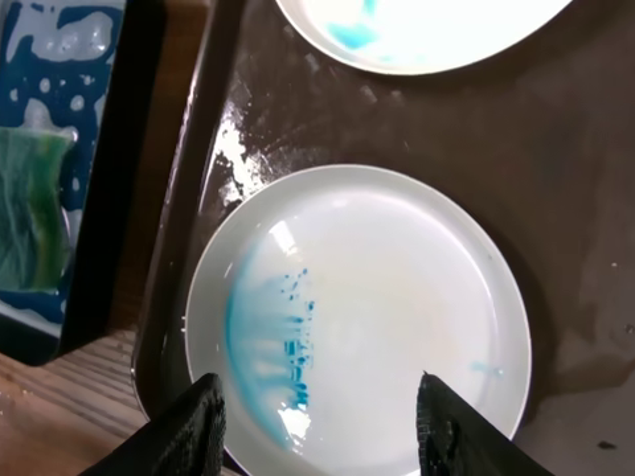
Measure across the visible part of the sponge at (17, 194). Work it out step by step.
Actual span ≈ 11.4 cm
Edge pixels: (14, 291), (20, 127)
Apparent span = √((20 - 14)² + (291 - 127)²) = 164 px
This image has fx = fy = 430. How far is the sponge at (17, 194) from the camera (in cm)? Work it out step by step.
Distance = focal length · actual span / apparent span = 430 · 11.4 / 164 = 29.9 cm
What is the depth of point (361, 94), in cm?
24.6
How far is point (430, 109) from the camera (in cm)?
23.3
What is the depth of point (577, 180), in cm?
20.8
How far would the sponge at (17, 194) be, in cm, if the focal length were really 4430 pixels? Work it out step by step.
Distance = focal length · actual span / apparent span = 4430 · 11.4 / 164 = 307.9 cm
